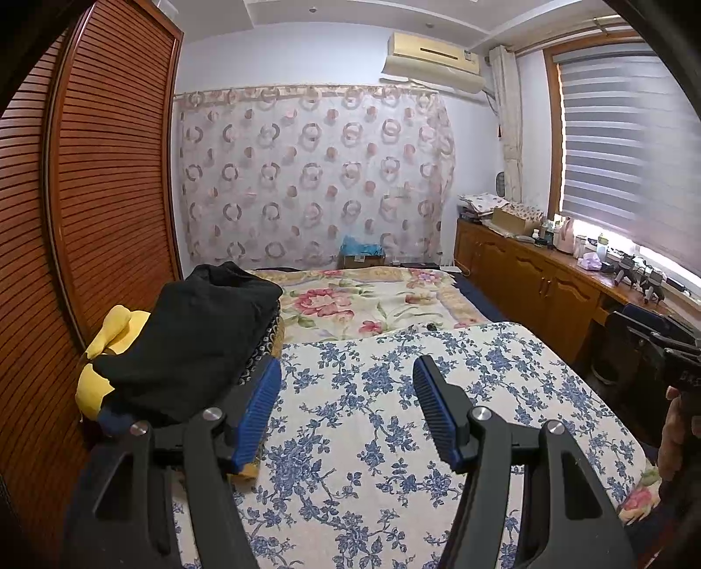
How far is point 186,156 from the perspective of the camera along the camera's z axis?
1663 mm

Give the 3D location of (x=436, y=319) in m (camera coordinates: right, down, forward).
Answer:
(0.371, 0.120, 1.095)

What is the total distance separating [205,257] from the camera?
6.662 ft

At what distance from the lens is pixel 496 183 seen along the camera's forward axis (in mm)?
2101

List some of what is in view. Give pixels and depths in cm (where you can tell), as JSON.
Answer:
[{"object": "wooden counter", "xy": [547, 275], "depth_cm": 125.8}, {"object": "slatted wooden wardrobe", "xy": [109, 174]}, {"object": "blue-flowered white cloth", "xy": [394, 420], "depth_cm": 32.2}, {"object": "black garment", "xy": [192, 337], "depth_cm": 27.2}]

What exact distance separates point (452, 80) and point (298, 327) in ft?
7.363

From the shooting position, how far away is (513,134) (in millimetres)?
1614

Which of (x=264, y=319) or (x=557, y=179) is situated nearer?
(x=264, y=319)

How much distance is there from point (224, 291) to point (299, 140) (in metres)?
1.865

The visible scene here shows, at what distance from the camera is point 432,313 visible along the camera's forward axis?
113.8cm

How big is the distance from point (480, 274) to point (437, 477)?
2.008 metres

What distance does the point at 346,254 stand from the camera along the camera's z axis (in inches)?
82.30

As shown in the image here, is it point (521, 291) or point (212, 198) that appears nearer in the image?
point (521, 291)

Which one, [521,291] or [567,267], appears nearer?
[567,267]

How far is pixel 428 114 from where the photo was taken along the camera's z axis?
1805 mm

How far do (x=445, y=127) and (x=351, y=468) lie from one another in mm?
2398

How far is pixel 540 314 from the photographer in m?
1.317

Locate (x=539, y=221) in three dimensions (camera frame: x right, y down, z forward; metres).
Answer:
(1.374, -0.504, 1.542)
